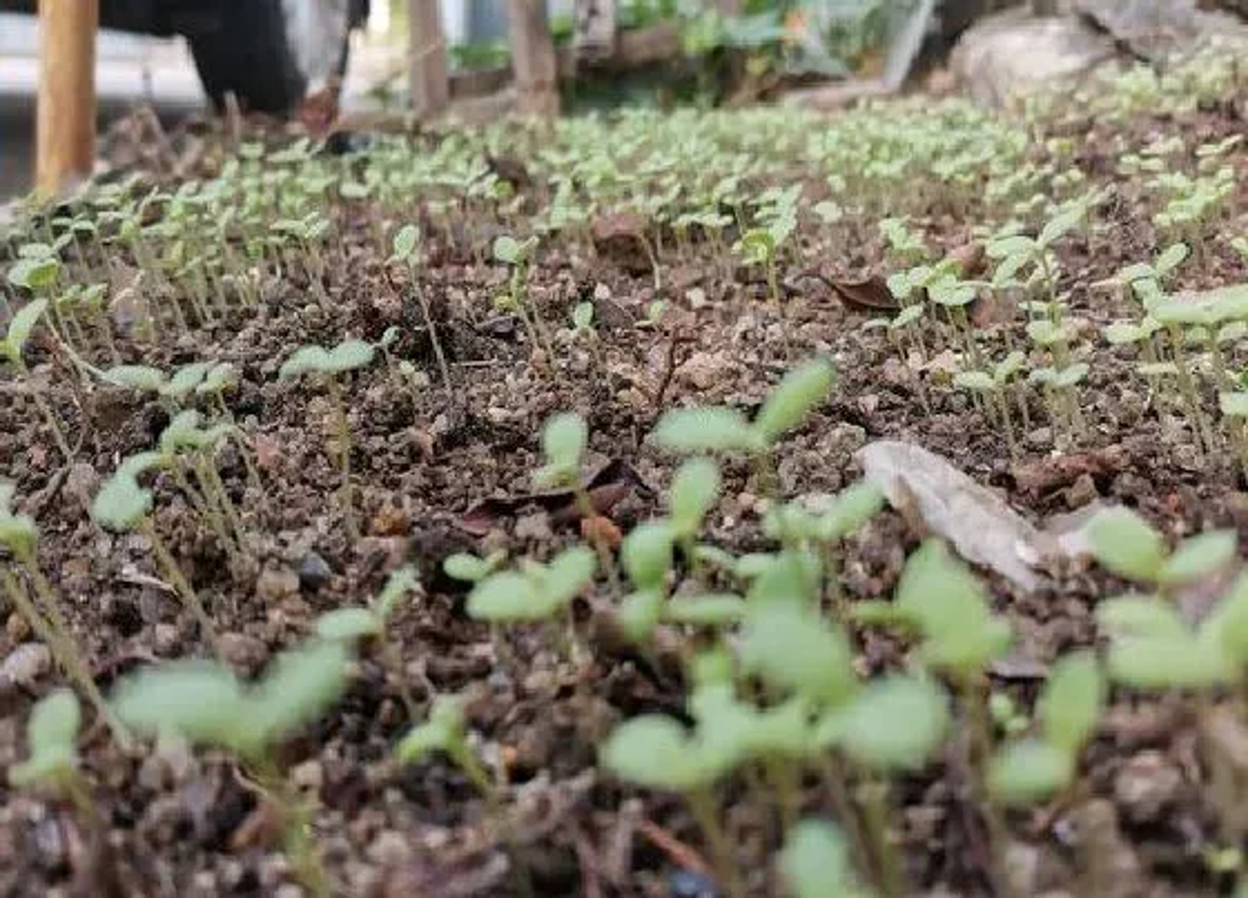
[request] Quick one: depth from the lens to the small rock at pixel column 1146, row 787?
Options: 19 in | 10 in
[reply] 10 in
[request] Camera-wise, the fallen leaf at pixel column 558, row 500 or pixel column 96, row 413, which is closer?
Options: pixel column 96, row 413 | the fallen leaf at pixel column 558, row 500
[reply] the fallen leaf at pixel column 558, row 500
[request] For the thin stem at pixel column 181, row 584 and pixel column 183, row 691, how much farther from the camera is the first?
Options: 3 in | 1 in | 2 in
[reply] 3 in
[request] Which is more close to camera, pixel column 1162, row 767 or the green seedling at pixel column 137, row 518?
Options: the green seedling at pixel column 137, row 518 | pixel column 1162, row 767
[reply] pixel column 1162, row 767
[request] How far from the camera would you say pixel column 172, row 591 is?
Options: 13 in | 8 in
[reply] 13 in
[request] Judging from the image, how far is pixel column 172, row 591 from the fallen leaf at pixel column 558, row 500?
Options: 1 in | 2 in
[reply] 2 in
